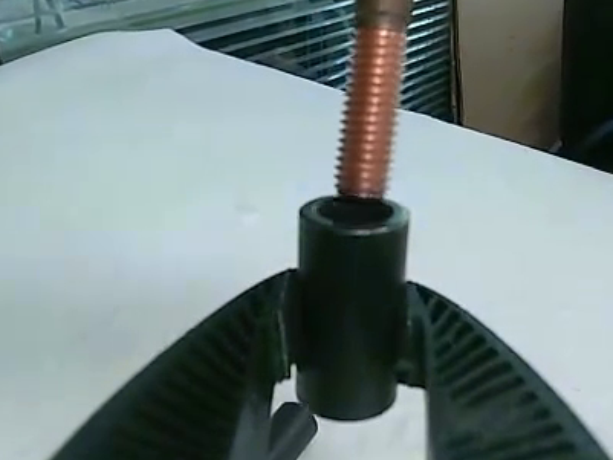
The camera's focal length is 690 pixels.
Where along the depth axis is the smooth black cylindrical sleeve at pixel column 349, row 306, counting from the camera (cm)?
12.5
How far from the camera would you say pixel column 572, row 362 is (cm)?
29.9
So which is further, pixel column 142, row 234 or pixel column 392, row 366?
pixel column 142, row 234
Is pixel column 52, row 424 nearer to the point the photo was taken from than pixel column 590, row 12?
yes
Give an estimate of the distance between the smooth black cylindrical sleeve at pixel column 349, row 306 and pixel column 161, row 80. Use cm.
53.6
